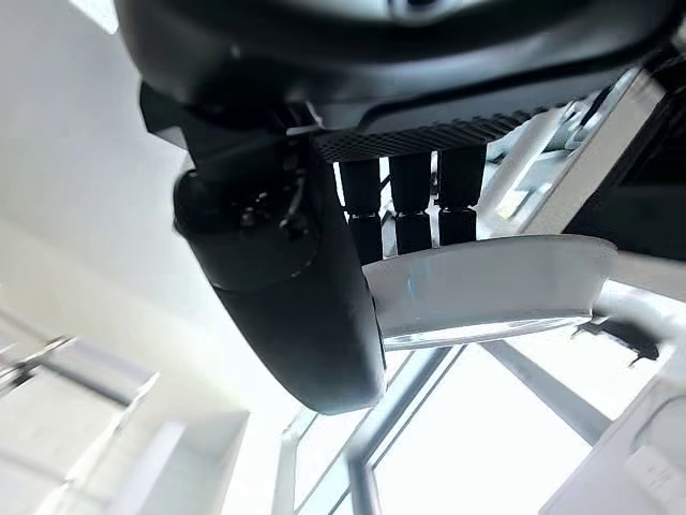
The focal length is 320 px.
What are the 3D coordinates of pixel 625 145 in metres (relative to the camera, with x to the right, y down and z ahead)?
(0.472, -0.209, 0.539)

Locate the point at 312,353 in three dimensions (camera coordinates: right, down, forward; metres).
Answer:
(-0.007, 0.020, 0.077)

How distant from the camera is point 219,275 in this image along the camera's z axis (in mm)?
60

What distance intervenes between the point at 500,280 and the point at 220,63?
0.09 m

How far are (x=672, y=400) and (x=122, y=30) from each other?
104.4 centimetres

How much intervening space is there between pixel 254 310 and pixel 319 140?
0.05m

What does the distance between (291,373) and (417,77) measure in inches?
2.69

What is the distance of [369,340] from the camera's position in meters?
0.08

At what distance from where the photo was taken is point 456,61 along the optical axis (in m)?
0.05

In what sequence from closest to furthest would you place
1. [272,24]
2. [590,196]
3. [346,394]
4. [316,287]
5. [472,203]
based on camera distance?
[272,24] → [316,287] → [346,394] → [472,203] → [590,196]

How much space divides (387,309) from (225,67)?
0.244 feet

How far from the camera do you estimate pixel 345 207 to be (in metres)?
0.15

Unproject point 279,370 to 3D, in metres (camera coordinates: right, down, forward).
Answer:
(-0.016, 0.025, 0.080)

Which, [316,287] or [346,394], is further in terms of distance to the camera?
[346,394]

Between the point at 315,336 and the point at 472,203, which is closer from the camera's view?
the point at 315,336

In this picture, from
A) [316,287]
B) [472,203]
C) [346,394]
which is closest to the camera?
[316,287]

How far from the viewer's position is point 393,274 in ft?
0.32

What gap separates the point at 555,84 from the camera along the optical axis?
0.05m

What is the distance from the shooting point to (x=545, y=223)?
24.20 inches

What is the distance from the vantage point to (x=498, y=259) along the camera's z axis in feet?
0.33

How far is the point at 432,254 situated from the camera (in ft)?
0.32

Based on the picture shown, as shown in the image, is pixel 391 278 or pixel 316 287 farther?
pixel 391 278

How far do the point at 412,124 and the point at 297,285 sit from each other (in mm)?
38
